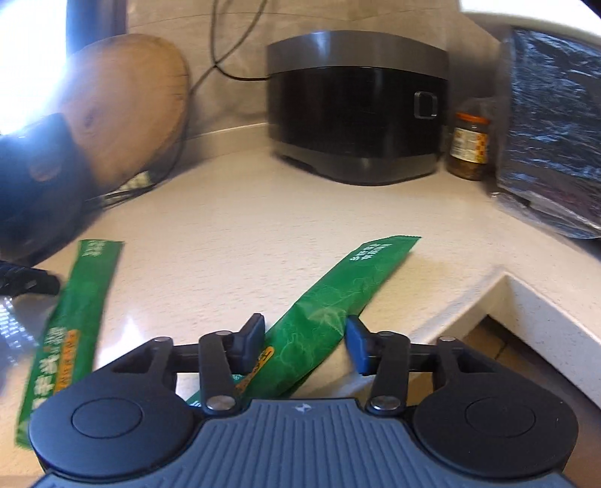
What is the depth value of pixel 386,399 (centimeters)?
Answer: around 5.8 centimeters
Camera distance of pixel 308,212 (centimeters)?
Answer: around 31.8 centimeters
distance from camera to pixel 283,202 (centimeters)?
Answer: around 34.6 centimeters
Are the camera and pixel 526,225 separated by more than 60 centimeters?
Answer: no
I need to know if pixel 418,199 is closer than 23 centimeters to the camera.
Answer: no
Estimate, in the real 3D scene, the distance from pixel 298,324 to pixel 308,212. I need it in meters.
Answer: around 0.202 meters
